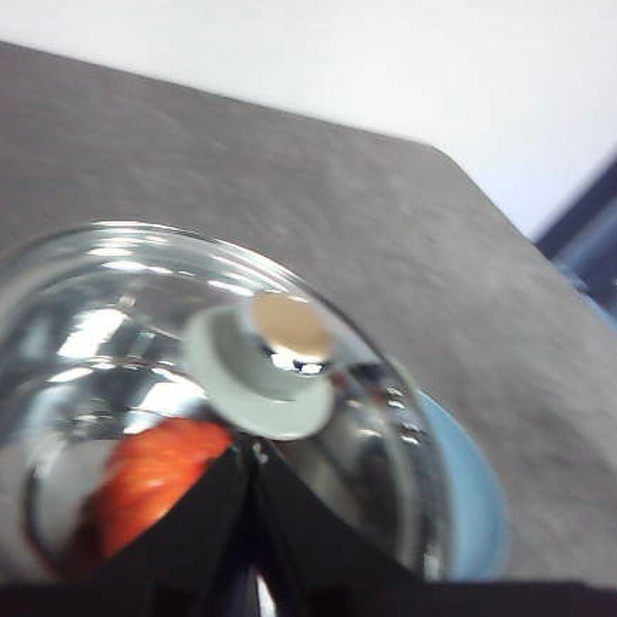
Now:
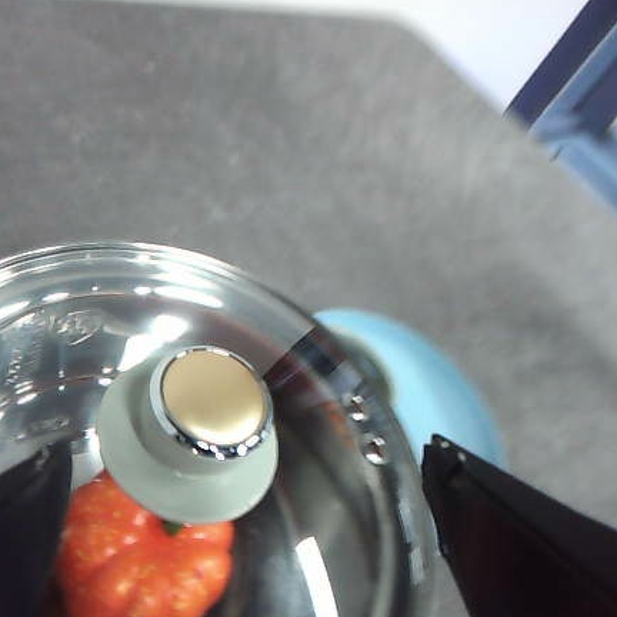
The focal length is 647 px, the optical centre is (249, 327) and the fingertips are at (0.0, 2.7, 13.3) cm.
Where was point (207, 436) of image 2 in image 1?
[287, 354]
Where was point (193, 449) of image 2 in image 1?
[274, 361]
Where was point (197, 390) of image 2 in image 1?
[279, 323]
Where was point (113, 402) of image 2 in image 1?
[198, 335]
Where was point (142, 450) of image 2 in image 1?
[222, 370]
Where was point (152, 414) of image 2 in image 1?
[240, 334]
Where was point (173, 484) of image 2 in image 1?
[249, 400]
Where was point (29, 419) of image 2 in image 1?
[95, 389]
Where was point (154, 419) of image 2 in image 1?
[243, 339]
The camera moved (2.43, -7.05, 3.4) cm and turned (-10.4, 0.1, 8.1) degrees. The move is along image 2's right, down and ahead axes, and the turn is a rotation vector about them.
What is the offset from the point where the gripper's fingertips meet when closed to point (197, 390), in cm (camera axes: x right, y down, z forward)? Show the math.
Same point in image 1: (279, 323)
Lens distortion: small
With the camera's turn undone = (279, 323) rotated by (10.4, -0.1, -8.1) degrees = (269, 200)
Shift in y = 200 - 390 = -190 px
Pixels from centre = 200 - 327 = -127 px
Depth = (focal length × move down - pixels from centre × move ahead) / shift = (647 × (-7.05) - (-127) × 3.4) / (-190) = (-4561.35 - (-431.8)) / (-190) = -4129.55 / (-190) = 21.7 cm
Right of the camera = (x - centre x) × depth / focal length = (197 - 249) × 21.7 / 647 = -1.7 cm
Down from the camera = (y - centre y) × depth / focal length = (390 - 327) × 21.7 / 647 = 2.1 cm
From the fingertips = (right, down, depth) - fingertips = (-1.7, 2.1, 21.7) - (0.0, 2.7, 13.3) = (-1.7, -0.6, 8.4) cm
If I closed now, would that point be between the fingertips? no
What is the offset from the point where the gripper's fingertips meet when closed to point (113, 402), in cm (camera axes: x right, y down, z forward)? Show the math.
Same point in image 1: (198, 335)
Lens distortion: small
With the camera's turn undone = (198, 335) rotated by (10.4, -0.1, -8.1) degrees = (189, 224)
Shift in y = 224 - 402 = -178 px
Pixels from centre = 224 - 327 = -103 px
Depth = (focal length × move down - pixels from centre × move ahead) / shift = (647 × (-7.05) - (-103) × 3.4) / (-178) = (-4561.35 - (-350.2)) / (-178) = -4211.15 / (-178) = 23.7 cm
Right of the camera = (x - centre x) × depth / focal length = (113 - 249) × 23.7 / 647 = -5.0 cm
Down from the camera = (y - centre y) × depth / focal length = (402 - 327) × 23.7 / 647 = 2.7 cm
From the fingertips = (right, down, depth) - fingertips = (-5.0, 2.7, 23.7) - (0.0, 2.7, 13.3) = (-5.0, 0.0, 10.4) cm
If I closed now, would that point be between the fingertips? no
